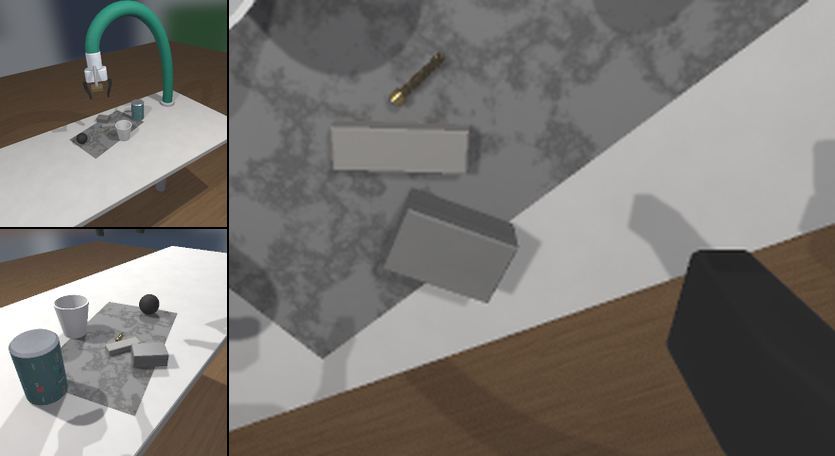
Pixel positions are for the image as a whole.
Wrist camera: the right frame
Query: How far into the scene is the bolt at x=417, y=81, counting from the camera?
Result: 0.276 m.
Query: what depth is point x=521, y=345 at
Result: Looks like 1.578 m.
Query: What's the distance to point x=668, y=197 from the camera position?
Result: 0.345 m.
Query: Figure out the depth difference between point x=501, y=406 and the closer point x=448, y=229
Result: Point x=501, y=406 is 1.396 m farther back.
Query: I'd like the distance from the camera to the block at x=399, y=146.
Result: The depth is 0.287 m.
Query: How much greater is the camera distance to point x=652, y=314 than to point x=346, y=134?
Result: Point x=652, y=314 is farther by 1.299 m.
